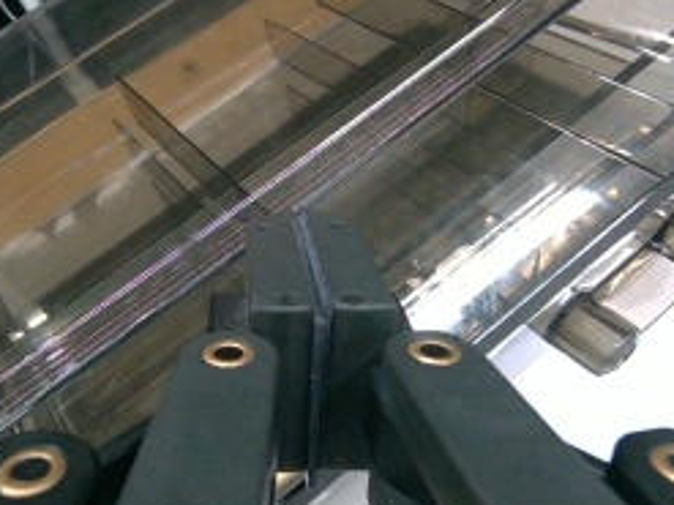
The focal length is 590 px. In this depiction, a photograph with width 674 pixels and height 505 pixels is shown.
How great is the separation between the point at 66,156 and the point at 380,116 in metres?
0.144

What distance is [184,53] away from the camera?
21.3 cm

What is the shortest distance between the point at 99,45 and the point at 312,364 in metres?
0.156

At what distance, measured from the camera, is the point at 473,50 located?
0.112m

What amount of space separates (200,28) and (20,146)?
76 millimetres

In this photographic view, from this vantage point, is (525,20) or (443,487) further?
(525,20)

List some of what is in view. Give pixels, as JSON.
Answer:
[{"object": "box", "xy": [249, 200]}]

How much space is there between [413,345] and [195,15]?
0.171 m

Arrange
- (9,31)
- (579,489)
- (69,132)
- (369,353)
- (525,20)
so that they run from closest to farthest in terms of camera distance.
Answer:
1. (579,489)
2. (369,353)
3. (525,20)
4. (9,31)
5. (69,132)

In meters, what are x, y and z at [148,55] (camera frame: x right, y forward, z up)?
(-0.067, 0.205, 0.069)

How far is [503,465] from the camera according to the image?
0.197 ft

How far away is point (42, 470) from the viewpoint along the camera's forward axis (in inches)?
2.33

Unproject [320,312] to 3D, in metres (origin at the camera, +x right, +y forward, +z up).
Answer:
(-0.003, 0.083, -0.008)

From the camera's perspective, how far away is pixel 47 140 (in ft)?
0.641

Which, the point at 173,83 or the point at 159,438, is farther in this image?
the point at 173,83

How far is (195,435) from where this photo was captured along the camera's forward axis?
0.060 metres

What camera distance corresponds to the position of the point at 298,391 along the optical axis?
8.5 centimetres

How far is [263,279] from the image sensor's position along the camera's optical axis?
0.287 feet
